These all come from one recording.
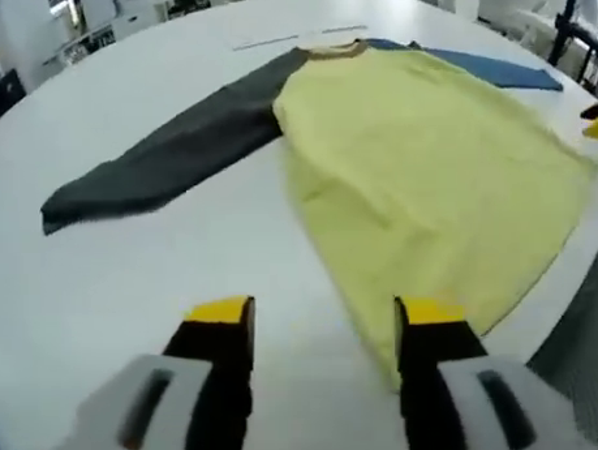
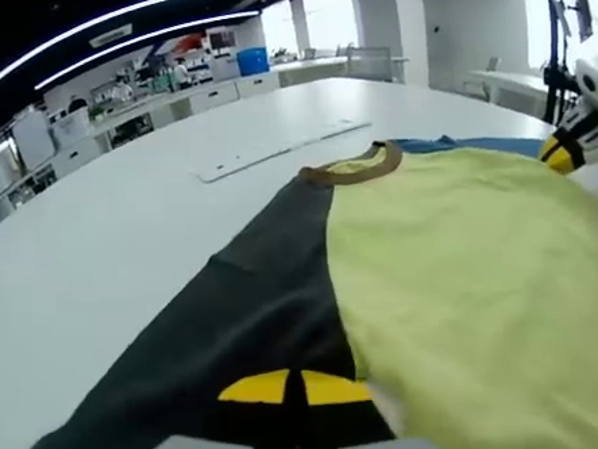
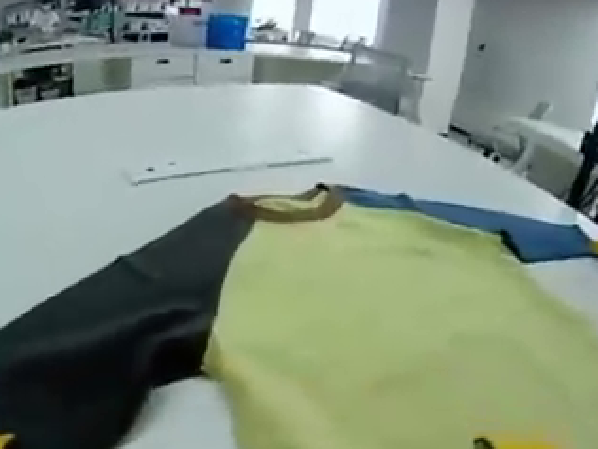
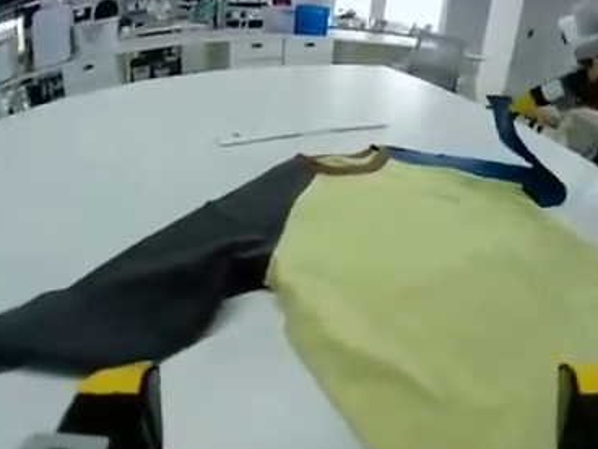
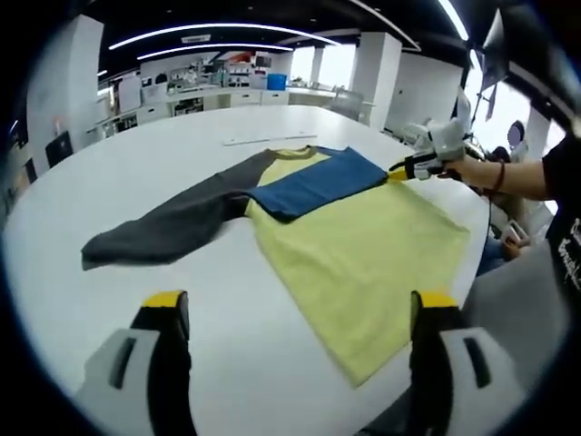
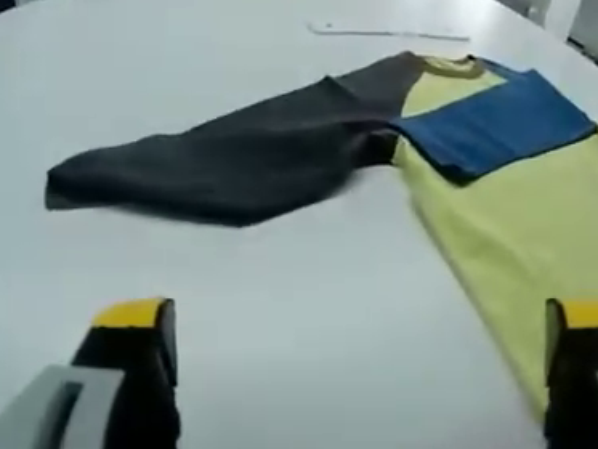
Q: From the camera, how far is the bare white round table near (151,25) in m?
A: 0.439 meters
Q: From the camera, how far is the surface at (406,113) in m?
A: 0.304 meters
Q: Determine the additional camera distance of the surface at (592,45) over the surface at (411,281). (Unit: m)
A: 2.849 meters
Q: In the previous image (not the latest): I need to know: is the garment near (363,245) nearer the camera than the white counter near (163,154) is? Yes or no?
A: yes
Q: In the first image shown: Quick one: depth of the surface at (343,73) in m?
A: 0.326 meters
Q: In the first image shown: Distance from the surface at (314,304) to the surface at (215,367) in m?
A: 0.106 meters
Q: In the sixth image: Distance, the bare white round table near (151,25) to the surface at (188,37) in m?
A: 0.101 meters
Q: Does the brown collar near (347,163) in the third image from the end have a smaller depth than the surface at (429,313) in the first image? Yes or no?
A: no
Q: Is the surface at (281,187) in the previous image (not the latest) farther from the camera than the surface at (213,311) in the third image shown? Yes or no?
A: yes
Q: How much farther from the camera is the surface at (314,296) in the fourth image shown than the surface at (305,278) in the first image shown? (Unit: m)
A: 0.068 meters
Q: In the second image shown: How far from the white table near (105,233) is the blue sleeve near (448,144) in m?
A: 0.450 meters
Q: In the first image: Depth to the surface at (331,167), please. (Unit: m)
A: 0.229 meters
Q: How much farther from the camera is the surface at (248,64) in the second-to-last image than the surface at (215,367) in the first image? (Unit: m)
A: 4.595 meters
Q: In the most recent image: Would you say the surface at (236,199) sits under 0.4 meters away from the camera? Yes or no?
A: yes
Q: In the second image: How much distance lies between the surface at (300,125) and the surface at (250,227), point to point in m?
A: 0.311 meters
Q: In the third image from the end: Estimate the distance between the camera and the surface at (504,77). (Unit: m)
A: 3.616 meters
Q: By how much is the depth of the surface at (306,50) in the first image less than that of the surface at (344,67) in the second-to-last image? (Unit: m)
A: 4.120 meters
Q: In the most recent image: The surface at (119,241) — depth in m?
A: 0.206 meters
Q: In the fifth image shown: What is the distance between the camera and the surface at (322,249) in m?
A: 0.232 meters
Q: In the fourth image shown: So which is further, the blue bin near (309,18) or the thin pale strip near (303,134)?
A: the blue bin
